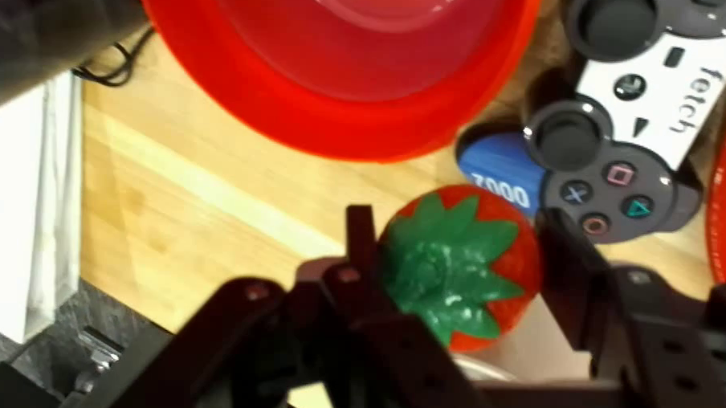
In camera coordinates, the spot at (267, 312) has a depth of 4 inches.
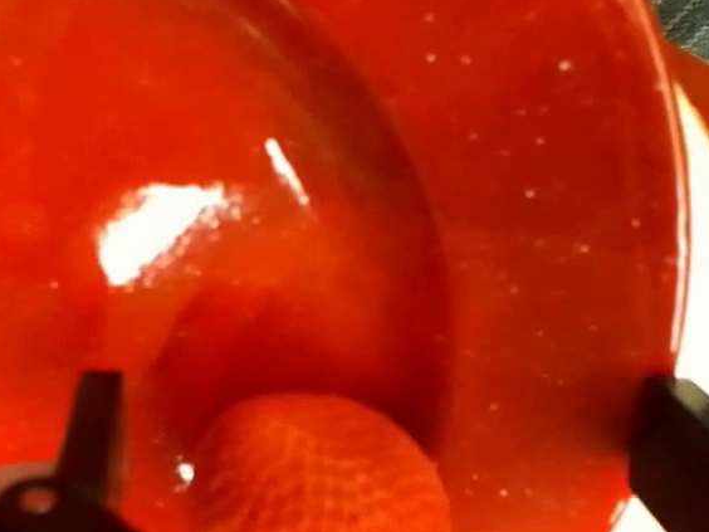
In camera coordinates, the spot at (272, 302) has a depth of 6 inches.
